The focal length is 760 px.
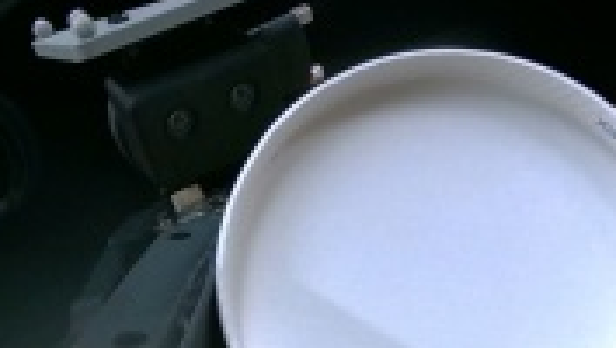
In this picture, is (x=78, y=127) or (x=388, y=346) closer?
(x=388, y=346)

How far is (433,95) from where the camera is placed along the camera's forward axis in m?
0.090

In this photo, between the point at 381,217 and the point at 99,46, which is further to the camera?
the point at 99,46

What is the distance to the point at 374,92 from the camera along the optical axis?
90mm

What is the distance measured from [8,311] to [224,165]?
104.7cm

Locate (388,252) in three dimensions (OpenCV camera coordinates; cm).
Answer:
(0.9, 0.9, 8.4)

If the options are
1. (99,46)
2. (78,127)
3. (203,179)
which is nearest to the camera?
(99,46)

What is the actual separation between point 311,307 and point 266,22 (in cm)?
14.4

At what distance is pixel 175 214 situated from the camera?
20.9 cm

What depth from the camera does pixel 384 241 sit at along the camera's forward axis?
85 millimetres

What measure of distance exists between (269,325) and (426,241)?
20mm

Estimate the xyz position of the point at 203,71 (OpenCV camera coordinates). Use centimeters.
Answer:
(-2.6, -2.6, 20.1)

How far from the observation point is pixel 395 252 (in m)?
0.084

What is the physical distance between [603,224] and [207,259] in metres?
0.046

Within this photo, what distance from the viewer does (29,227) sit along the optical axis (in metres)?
1.107

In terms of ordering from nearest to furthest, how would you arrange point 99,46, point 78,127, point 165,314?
point 165,314, point 99,46, point 78,127

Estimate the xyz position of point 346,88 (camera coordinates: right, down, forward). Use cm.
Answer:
(0.5, -1.0, 8.9)

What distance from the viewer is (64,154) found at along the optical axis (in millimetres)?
1067

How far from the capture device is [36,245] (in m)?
1.118

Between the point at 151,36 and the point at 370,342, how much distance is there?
0.459 feet

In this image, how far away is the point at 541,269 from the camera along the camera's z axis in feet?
0.270

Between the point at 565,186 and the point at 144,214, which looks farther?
the point at 144,214
